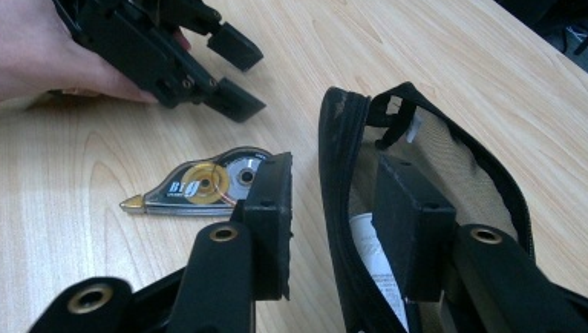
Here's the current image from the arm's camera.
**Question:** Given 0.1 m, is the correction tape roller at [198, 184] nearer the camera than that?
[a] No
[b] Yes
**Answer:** [a]

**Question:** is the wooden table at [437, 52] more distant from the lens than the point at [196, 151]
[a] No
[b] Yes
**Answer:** [b]

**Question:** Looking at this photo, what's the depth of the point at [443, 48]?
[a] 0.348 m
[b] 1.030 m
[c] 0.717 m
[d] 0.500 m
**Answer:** [a]

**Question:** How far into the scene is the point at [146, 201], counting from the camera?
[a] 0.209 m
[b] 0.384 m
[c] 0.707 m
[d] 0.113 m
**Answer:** [a]

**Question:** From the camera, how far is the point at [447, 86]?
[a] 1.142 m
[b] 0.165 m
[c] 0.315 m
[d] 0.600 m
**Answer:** [c]

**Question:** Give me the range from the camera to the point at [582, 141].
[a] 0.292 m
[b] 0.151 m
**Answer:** [a]

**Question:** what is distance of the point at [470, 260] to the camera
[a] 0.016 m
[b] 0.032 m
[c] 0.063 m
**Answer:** [c]

